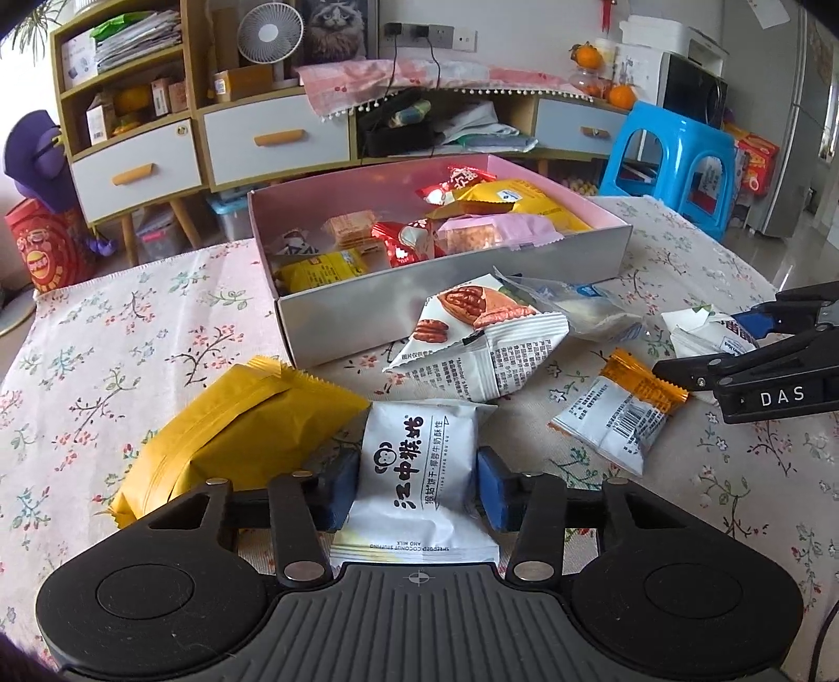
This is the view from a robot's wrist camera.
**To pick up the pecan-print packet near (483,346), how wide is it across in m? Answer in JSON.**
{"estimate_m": 0.055}

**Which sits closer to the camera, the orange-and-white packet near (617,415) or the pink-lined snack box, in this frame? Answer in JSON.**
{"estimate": "orange-and-white packet"}

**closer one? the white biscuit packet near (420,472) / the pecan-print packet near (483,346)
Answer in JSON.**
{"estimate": "white biscuit packet"}

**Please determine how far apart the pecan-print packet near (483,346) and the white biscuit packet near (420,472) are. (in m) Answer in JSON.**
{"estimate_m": 0.059}

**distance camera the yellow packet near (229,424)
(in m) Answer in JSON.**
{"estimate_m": 0.129}

